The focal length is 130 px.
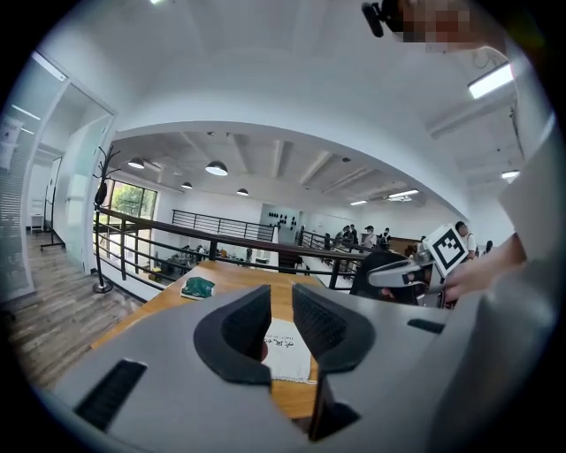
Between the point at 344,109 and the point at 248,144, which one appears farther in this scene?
the point at 248,144

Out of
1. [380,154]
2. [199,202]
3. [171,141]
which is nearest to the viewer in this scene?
[380,154]

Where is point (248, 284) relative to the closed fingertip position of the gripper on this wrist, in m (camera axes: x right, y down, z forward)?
(-0.215, 0.367, 0.709)

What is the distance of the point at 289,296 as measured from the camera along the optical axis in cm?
75.3

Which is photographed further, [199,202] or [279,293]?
[199,202]

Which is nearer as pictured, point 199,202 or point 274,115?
point 274,115

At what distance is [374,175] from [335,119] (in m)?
4.151

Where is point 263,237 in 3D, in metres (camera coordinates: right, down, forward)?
(-0.909, 0.867, 6.974)

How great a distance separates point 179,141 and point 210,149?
3.971ft

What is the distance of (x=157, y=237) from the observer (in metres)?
5.307

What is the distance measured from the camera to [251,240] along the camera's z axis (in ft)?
4.127

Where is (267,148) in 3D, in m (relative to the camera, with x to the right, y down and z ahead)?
(-0.435, -2.529, 4.233)

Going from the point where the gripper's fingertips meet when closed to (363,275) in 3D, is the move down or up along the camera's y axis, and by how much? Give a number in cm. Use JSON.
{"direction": "down", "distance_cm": 29.3}

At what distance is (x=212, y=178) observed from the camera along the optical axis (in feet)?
20.488

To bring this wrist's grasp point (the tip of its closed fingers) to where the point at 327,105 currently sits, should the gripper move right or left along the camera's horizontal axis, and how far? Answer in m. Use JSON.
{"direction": "right", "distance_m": 0.554}

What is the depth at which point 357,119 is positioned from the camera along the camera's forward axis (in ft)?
4.145

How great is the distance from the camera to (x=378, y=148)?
50.68 inches

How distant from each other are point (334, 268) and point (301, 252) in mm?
423

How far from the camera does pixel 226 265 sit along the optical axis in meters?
1.058

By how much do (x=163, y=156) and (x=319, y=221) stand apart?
7.760 meters

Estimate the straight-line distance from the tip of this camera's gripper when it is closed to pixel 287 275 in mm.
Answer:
1086

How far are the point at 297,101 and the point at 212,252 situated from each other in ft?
6.148

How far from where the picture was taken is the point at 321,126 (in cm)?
121.2

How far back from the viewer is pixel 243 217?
22.043ft

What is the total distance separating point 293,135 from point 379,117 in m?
1.374

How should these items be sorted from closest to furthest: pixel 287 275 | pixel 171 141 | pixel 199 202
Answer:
pixel 287 275
pixel 171 141
pixel 199 202

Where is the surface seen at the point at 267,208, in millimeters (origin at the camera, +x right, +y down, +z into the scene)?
(-665, -683, 6912)
